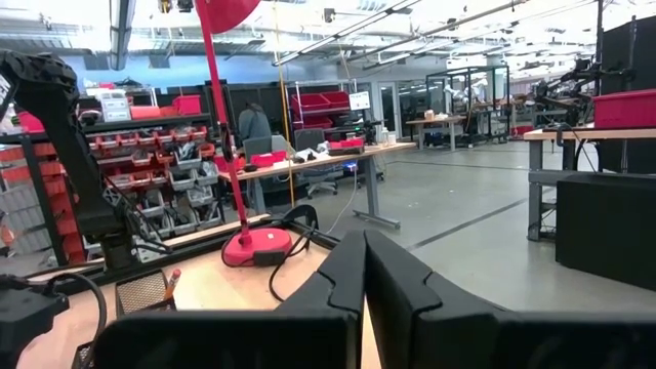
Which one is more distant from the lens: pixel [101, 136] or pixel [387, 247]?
Pixel [101, 136].
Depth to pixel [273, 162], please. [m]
2.47 metres.
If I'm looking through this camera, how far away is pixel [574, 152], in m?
2.27 metres.
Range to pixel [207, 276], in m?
0.60 metres.
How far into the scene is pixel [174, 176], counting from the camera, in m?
2.02 metres.
